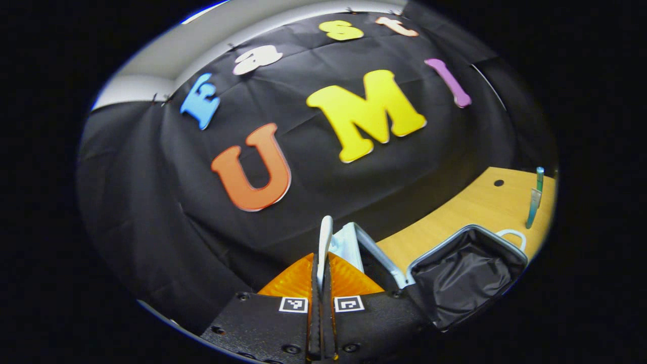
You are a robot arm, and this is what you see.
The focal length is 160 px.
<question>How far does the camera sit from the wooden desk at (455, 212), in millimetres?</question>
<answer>Approximately 403 mm.</answer>
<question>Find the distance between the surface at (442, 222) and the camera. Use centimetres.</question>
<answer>Approximately 40.7 cm.</answer>
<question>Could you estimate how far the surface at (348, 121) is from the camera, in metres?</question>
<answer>Approximately 0.508 m.</answer>
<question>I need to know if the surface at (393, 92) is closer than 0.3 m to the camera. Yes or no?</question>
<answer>No.</answer>
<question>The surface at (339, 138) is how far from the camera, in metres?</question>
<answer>Approximately 0.520 m.</answer>
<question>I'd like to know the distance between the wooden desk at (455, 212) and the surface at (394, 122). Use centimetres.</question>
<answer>Approximately 42.3 cm.</answer>
